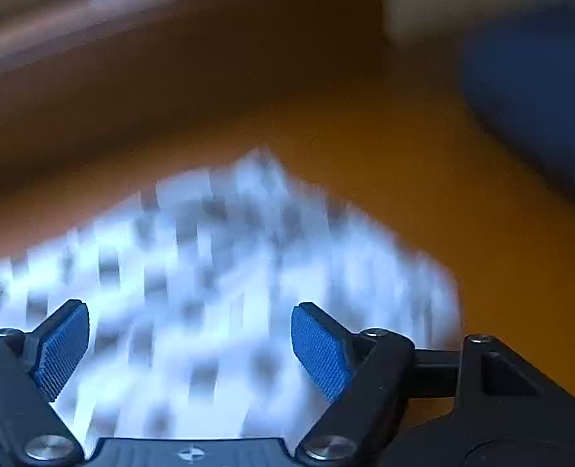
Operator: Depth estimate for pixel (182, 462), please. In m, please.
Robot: It's about 0.055 meters away.
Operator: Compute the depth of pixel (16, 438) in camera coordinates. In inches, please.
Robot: It's 2.1 inches away.
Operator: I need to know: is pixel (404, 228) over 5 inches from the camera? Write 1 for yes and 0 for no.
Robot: 1
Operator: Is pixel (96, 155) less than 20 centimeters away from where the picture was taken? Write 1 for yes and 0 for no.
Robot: 0
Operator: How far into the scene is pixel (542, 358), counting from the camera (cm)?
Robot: It's about 16.9 centimeters away.
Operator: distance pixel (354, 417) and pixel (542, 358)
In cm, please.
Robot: That's roughly 13.9 centimeters.
